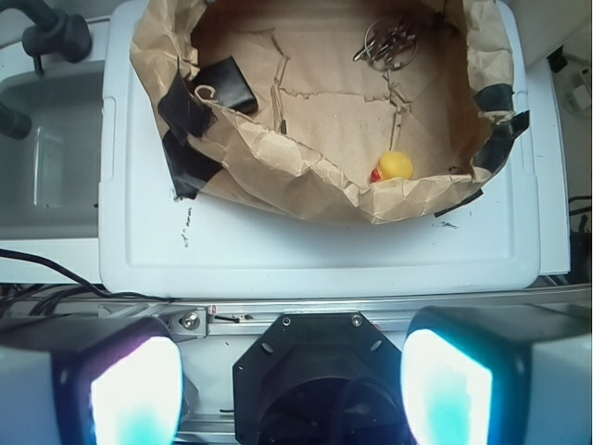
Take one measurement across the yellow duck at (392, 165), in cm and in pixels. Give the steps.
Physical size ~ 3.2 cm
Opposite edges: (378, 167), (412, 163)
Size in pixels = sqrt((412 - 378)**2 + (167 - 163)**2) = 34 px
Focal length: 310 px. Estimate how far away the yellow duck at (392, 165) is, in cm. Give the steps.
Distance from the camera = focal length * physical size / size in pixels = 310 * 3.2 / 34 = 29.2 cm
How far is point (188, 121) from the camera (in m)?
0.187
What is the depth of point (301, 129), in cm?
28.4
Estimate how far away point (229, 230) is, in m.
0.275
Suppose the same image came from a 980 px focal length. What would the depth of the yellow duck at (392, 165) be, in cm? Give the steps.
Distance from the camera = focal length * physical size / size in pixels = 980 * 3.2 / 34 = 92.2 cm
